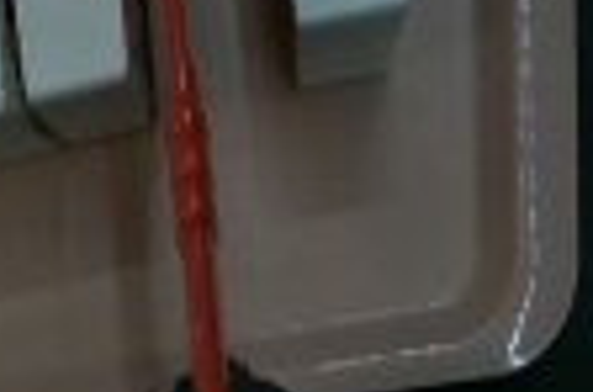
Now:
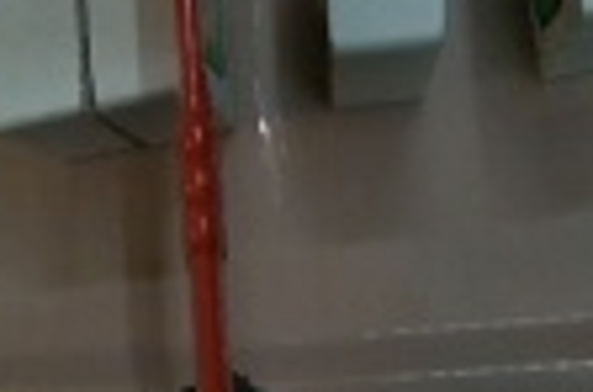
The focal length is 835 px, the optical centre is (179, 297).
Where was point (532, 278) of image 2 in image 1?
[318, 281]
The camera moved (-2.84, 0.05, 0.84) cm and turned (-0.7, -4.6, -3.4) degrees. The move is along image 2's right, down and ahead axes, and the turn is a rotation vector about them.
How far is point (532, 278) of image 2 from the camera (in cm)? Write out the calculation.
Same point in image 1: (318, 281)
Lens distortion: small
With the camera's turn undone = (318, 281) rotated by (0.7, 4.6, 3.4) degrees = (389, 281)
Disparity in x = 389 - 532 = -143 px
Pixels from centre = 389 - 179 = 210 px
Depth = (focal length * move right - pixels from centre * move ahead) / disparity = (835 * (-2.84) - 210 * 0.84) / (-143) = (-2371.4 - 176.4) / (-143) = -2547.8 / (-143) = 17.8 cm
